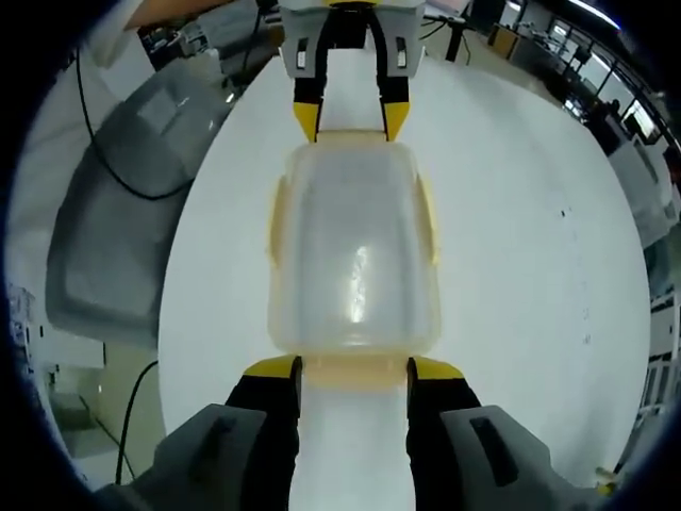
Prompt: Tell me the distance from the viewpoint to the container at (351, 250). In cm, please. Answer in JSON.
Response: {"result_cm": 19.7}

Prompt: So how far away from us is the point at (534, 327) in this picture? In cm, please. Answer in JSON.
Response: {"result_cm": 19.3}

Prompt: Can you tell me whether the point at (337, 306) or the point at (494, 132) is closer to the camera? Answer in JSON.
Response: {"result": "point at (337, 306)"}

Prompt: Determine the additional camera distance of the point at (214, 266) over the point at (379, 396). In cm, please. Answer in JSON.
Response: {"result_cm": 4.2}

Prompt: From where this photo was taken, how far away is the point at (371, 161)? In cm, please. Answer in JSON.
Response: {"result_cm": 21.8}

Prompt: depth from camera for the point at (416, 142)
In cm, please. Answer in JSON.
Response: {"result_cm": 27.6}

